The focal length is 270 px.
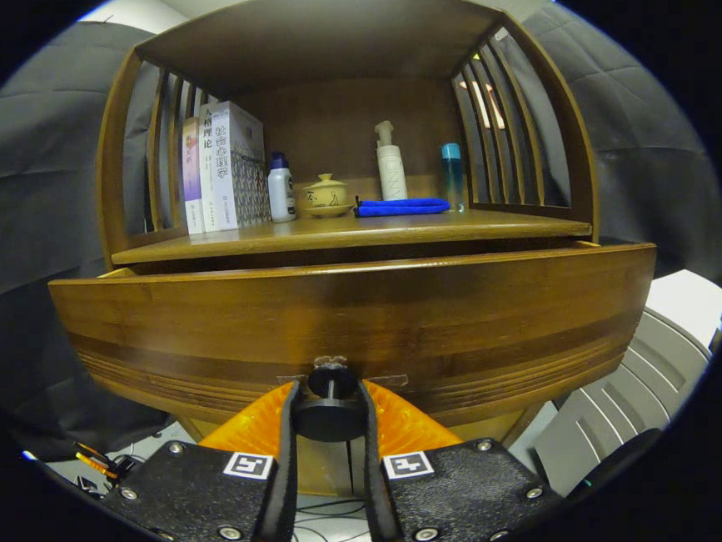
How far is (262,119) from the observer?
0.481m

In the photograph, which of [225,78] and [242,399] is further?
[225,78]

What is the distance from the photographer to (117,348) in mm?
138

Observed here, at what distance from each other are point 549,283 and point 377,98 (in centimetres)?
55.3

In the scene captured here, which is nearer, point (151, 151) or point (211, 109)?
point (151, 151)

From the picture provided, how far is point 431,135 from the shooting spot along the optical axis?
1.644 feet

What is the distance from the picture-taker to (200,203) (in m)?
0.376

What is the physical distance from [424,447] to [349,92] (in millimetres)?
644

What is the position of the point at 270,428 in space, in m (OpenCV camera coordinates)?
(-0.034, 0.072, 0.087)

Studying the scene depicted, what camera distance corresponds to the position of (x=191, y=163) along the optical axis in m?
0.351

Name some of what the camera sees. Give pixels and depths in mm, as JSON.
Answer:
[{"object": "white pump bottle", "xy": [390, 163], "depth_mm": 441}, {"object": "countertop", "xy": [346, 232], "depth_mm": 222}, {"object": "folded blue cloth", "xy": [400, 206], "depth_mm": 393}, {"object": "small lidded ceramic pot", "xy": [326, 196], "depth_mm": 423}, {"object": "blue cap", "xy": [278, 161], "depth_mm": 411}, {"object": "teal bottle", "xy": [452, 176], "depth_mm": 441}]

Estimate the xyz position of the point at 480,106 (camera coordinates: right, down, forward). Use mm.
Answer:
(229, -340, 375)

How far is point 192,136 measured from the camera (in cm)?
33.5

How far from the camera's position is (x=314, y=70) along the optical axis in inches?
15.90

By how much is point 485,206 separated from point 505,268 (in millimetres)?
401

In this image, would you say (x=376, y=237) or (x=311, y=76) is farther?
(x=311, y=76)

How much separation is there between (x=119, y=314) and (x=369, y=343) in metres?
0.169

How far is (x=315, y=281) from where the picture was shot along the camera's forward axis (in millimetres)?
127
